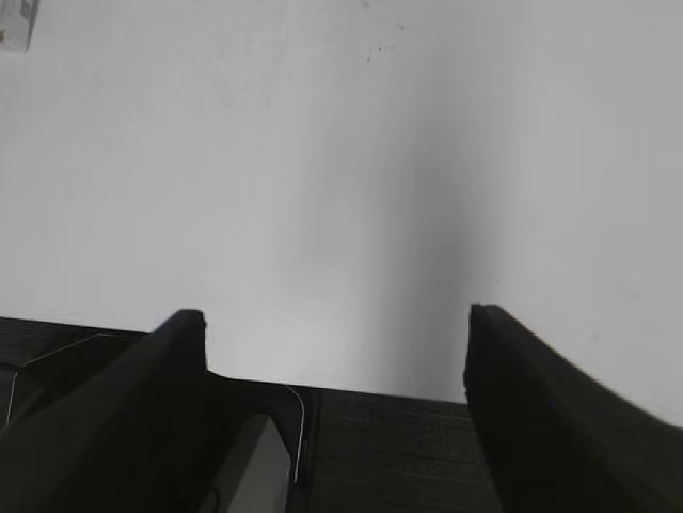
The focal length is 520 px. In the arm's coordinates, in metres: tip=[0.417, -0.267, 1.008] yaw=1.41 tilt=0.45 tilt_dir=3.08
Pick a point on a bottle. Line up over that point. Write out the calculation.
Bottle: pixel (16, 26)
Where the gripper would land: (350, 283)
Gap right in the image ≈ -0.215 m
Gap up in the image ≈ 0.170 m
Image right, in the arm's axes = (cos(yaw), sin(yaw)) = (cos(1.41), sin(1.41)) = (0.160, 0.987)
Image up, in the arm's axes = (-sin(yaw), cos(yaw)) = (-0.987, 0.160)
Move = gap right × image right + gap up × image up = -0.215 × (0.160, 0.987) + 0.170 × (-0.987, 0.160) = (-0.202, -0.185) m
New position = tip + move = (0.417, -0.267) + (-0.202, -0.185) = (0.215, -0.452) m
Distance to move = √((-0.202)² + (-0.185)²) = 0.274 m
Lined up before moving (within 0.02 m)? 0.274 ≥ 0.02, so no
